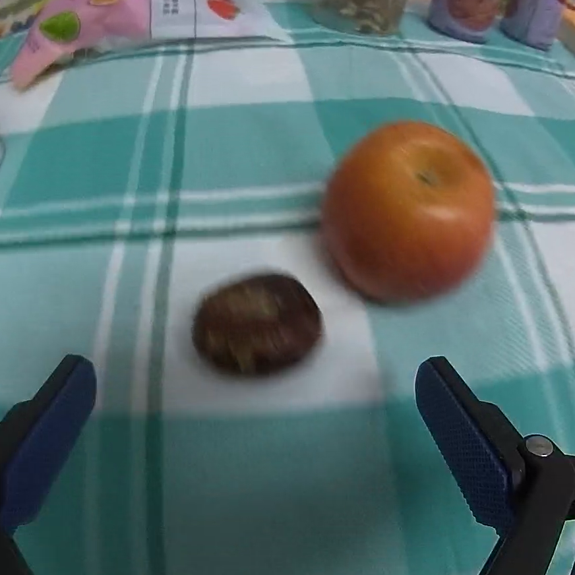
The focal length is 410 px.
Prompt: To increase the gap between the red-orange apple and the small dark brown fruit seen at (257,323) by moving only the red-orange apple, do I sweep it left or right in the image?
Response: right

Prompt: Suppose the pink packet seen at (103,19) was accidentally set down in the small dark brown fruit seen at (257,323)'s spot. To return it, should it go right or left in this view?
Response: left

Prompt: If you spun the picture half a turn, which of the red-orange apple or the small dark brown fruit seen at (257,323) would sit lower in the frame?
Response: the red-orange apple

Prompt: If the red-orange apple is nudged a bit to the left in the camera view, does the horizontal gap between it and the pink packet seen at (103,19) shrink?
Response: yes

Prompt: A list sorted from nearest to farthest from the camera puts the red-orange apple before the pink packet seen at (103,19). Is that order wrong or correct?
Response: correct

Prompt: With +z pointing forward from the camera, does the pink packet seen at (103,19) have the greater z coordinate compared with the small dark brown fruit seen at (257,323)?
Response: yes

